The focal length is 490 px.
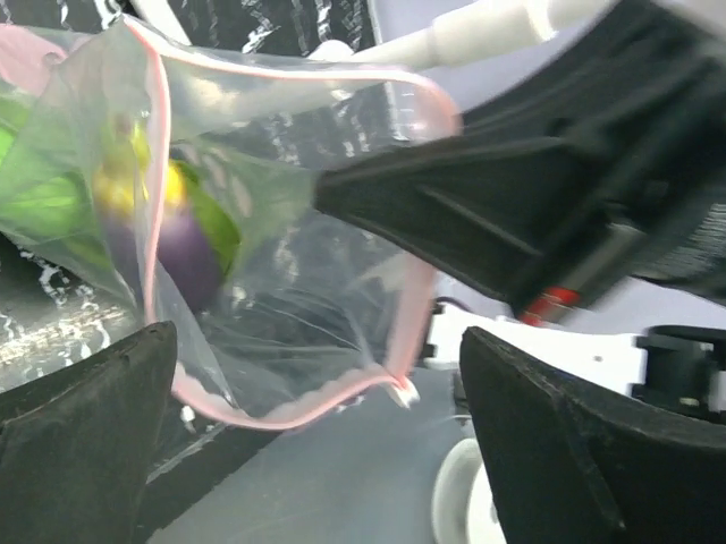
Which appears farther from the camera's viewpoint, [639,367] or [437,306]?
[437,306]

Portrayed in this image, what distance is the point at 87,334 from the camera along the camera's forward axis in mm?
390

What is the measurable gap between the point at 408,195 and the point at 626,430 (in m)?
0.11

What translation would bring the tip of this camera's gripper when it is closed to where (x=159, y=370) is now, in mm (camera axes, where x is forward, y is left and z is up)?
(-16, 42, -8)

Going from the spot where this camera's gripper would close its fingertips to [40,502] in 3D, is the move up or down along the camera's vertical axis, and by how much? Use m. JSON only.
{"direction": "down", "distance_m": 0.019}

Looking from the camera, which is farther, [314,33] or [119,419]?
[314,33]

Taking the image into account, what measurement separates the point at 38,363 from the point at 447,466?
67.6 centimetres

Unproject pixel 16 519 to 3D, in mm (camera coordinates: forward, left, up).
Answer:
(69, 52, -38)

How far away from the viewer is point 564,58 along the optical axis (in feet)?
0.55

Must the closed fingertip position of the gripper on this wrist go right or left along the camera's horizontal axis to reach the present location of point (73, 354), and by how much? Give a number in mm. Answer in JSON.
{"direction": "left", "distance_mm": 223}

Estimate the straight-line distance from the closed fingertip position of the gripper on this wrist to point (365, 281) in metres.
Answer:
0.06

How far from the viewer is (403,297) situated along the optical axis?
0.20m

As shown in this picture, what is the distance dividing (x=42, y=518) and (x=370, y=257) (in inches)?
5.62

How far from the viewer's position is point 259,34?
536 millimetres

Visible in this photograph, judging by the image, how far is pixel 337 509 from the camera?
63.2 centimetres

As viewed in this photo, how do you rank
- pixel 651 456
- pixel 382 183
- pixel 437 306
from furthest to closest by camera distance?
pixel 437 306
pixel 382 183
pixel 651 456

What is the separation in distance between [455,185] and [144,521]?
428 mm

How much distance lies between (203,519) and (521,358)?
468 mm

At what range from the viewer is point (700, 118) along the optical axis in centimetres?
14.4

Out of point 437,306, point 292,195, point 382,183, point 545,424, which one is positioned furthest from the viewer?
point 437,306

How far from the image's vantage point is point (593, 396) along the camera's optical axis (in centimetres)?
9.3

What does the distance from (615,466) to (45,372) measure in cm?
41.1

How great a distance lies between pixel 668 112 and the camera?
143 millimetres

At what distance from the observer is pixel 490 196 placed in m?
0.17

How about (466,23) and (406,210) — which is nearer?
(406,210)

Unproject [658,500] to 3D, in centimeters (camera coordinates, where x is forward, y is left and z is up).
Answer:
(6.5, -3.8, -2.9)

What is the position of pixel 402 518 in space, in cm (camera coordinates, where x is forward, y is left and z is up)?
(74.8, -5.9, -37.7)
